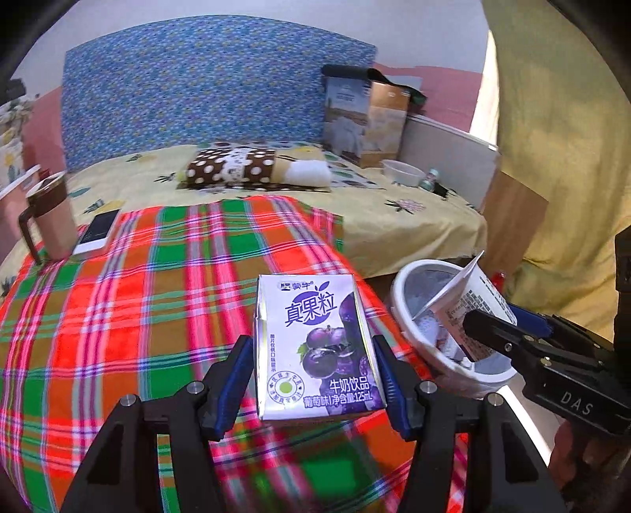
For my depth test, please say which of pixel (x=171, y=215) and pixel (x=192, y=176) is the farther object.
pixel (x=192, y=176)
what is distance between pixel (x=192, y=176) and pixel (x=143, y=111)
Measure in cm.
78.9
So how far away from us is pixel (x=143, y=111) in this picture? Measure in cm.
81.8
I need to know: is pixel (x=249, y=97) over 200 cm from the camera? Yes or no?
no
